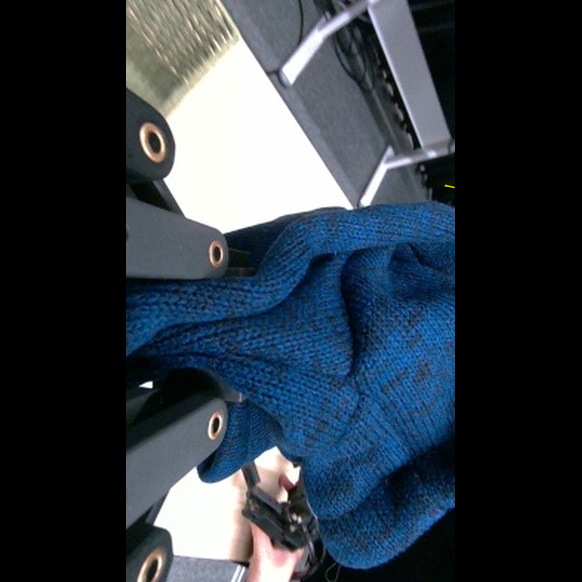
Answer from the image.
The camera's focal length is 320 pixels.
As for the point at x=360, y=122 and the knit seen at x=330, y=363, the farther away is the point at x=360, y=122.
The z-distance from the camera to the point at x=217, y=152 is 16.3 inches.
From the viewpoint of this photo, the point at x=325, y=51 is 61.9 inches away.
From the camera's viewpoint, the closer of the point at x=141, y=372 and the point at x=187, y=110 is the point at x=141, y=372.
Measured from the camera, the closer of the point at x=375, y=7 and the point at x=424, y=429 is the point at x=424, y=429.
